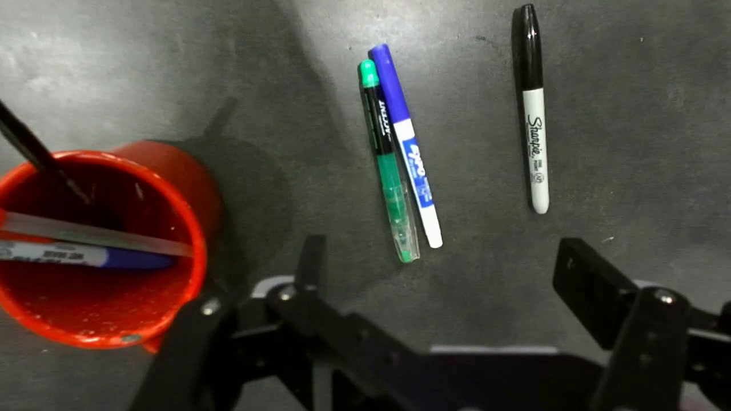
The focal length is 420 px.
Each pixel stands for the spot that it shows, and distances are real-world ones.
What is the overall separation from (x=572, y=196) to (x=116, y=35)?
0.31 metres

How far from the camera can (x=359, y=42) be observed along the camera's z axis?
0.820ft

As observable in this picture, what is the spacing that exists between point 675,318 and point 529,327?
237 millimetres

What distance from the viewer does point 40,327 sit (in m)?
0.18

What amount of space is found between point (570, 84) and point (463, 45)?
8.0cm

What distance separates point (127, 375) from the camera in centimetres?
28.3

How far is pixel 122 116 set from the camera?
0.793 feet

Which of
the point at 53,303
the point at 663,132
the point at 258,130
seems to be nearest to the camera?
the point at 53,303

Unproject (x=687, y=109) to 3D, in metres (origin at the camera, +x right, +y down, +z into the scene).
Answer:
(0.227, -0.069, 0.296)

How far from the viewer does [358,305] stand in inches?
11.68

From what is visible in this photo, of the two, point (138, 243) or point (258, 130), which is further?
point (258, 130)

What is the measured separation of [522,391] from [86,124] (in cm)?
26.1

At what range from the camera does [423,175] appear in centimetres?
26.8

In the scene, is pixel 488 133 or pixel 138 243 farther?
pixel 488 133

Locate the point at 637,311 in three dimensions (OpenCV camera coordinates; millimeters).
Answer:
(66, 26, 102)

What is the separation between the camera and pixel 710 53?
28.8cm

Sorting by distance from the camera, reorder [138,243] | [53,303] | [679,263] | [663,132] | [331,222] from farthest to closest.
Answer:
1. [679,263]
2. [663,132]
3. [331,222]
4. [138,243]
5. [53,303]

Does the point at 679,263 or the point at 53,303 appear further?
the point at 679,263

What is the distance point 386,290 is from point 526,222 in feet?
0.36

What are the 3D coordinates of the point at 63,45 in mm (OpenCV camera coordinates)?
(-165, -87, 228)

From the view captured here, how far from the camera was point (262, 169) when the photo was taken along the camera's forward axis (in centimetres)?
26.2

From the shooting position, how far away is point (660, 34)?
0.913 feet

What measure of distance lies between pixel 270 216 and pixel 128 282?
88mm
